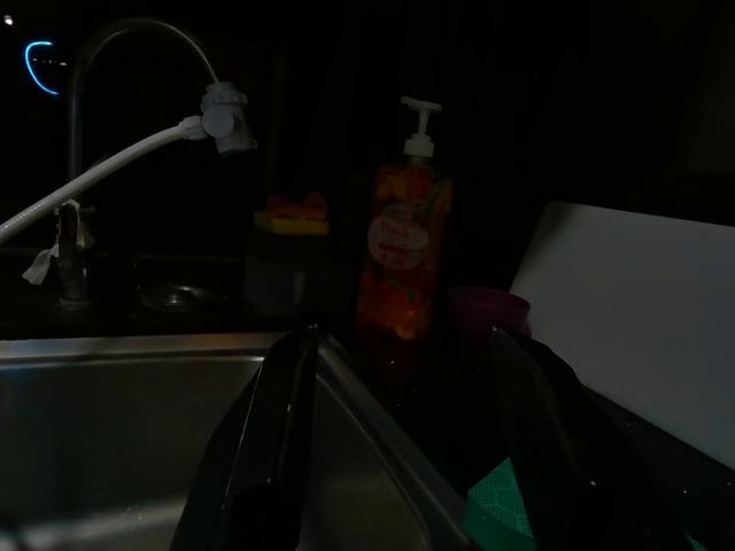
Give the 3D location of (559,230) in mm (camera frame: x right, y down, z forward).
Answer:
(243, -45, 585)

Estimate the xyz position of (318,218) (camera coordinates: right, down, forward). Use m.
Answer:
(-0.060, -0.057, 0.559)

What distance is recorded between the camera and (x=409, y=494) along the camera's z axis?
0.329m

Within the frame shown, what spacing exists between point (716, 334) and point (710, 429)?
0.087 metres

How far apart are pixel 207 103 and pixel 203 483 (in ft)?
1.301

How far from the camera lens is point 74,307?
0.481 meters

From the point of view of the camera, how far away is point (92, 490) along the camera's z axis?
1.549 ft

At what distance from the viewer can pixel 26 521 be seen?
0.449m

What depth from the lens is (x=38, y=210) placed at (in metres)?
0.359

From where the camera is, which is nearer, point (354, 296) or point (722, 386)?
point (722, 386)

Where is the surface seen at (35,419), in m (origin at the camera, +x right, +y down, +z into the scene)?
(-0.320, 0.148, 0.437)

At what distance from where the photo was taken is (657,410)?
1.497 ft

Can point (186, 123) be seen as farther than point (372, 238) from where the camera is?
No

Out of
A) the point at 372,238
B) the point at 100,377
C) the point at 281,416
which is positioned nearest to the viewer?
the point at 281,416

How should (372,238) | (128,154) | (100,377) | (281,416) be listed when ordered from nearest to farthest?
(281,416)
(128,154)
(100,377)
(372,238)

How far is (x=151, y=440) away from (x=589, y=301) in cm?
51.2

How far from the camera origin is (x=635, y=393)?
18.72 inches

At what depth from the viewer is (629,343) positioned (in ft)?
1.605

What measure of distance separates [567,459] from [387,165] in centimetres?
48.4

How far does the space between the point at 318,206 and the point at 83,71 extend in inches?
10.67

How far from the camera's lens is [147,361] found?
473 mm

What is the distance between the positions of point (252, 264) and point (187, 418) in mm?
191

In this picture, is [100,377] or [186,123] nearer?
[186,123]
